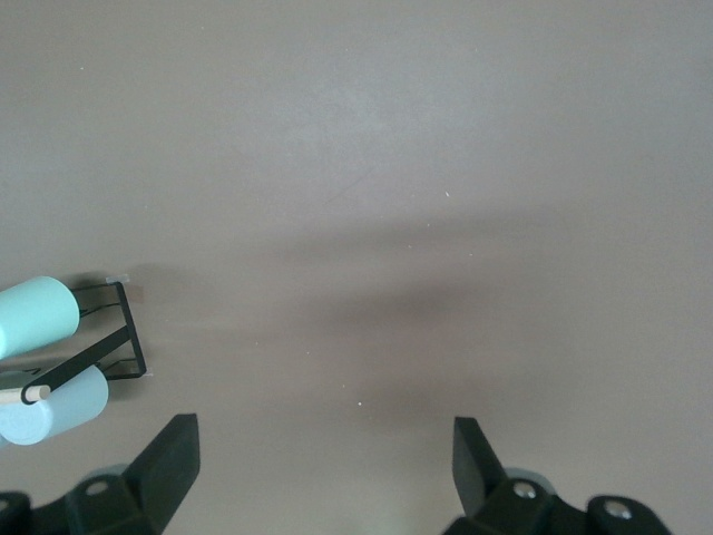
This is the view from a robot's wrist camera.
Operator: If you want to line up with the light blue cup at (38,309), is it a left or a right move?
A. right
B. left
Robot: B. left
